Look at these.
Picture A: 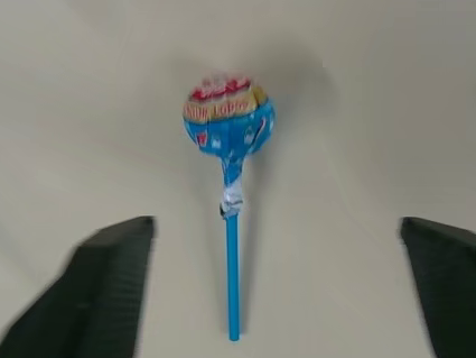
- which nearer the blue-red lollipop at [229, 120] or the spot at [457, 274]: The spot at [457, 274].
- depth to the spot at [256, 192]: 14.4 centimeters.
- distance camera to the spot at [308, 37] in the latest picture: 13.4 centimeters.
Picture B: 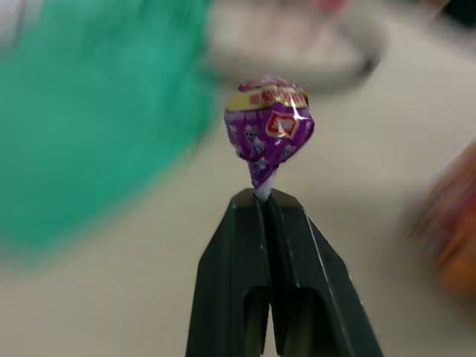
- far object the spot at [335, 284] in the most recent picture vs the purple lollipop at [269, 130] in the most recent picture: The purple lollipop at [269, 130] in the most recent picture.
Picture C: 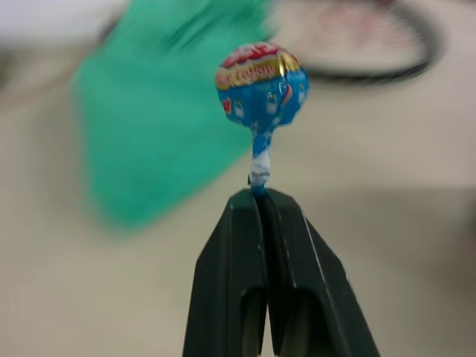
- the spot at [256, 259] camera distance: 6.2 centimeters.
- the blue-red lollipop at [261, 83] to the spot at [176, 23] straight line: 28.3 centimeters.
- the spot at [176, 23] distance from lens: 32.8 centimeters.
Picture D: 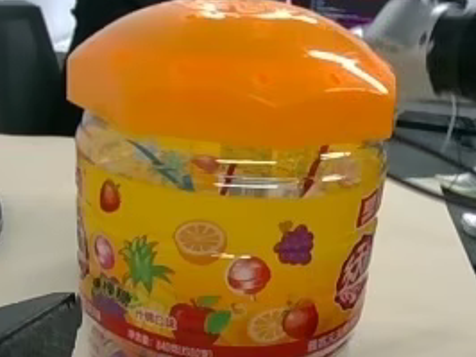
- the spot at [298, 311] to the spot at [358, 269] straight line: 3.4 centimeters.
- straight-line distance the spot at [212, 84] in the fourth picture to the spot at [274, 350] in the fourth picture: 10.4 centimeters.
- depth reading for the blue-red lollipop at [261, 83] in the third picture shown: 9.7 centimeters.
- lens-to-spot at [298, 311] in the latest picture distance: 27.0 centimeters.
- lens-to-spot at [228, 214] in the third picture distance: 7.6 centimeters.
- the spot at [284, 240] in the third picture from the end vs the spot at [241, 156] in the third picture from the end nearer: The spot at [284, 240] in the third picture from the end.
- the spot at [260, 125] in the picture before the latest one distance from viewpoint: 9.9 centimeters.
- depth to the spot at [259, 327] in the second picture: 6.2 centimeters.
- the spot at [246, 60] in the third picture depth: 10.1 centimeters.
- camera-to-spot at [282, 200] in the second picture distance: 8.5 centimeters.
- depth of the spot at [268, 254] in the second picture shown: 7.3 centimeters.
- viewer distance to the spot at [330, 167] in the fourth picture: 25.7 centimeters.
